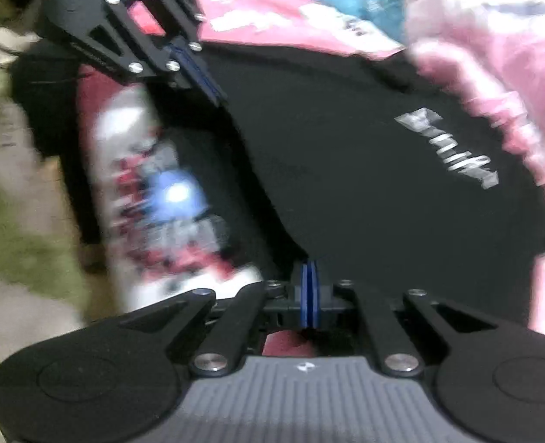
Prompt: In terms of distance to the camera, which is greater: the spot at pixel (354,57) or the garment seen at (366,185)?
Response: the spot at pixel (354,57)

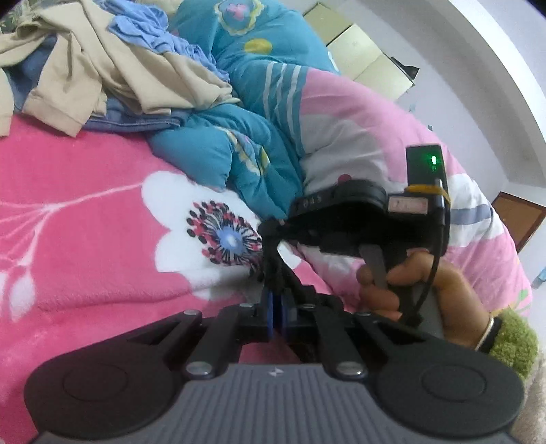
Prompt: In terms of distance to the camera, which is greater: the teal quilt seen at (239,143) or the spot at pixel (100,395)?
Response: the teal quilt seen at (239,143)

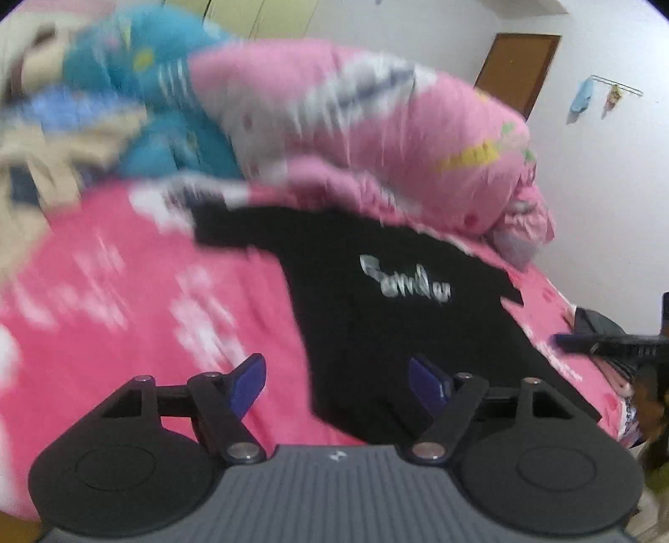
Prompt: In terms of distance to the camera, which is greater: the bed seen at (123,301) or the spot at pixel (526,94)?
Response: the spot at pixel (526,94)

